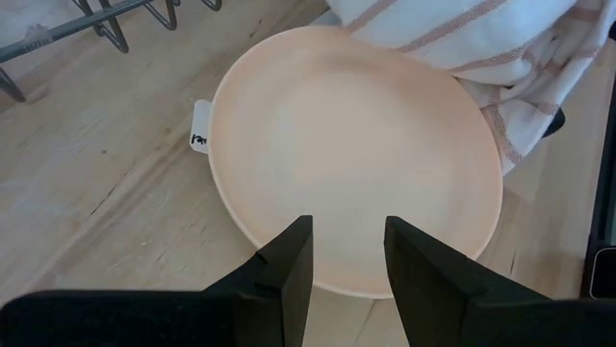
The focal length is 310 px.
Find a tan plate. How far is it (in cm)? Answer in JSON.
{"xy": [351, 141], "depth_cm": 22.7}
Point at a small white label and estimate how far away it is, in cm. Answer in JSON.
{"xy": [199, 128], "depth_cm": 22.0}
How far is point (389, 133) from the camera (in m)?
0.234
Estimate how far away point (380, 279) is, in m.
0.191
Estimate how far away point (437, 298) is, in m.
0.066
